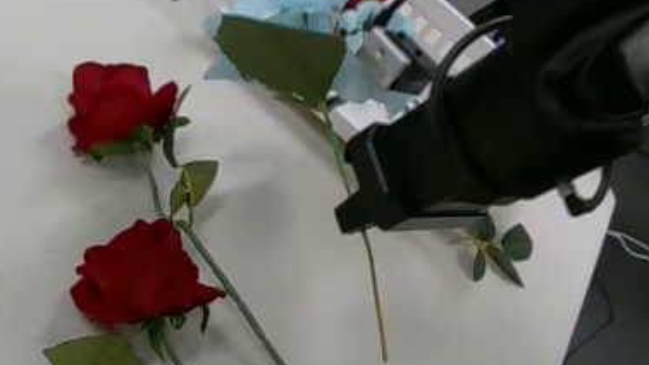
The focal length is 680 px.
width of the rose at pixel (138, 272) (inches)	2.9
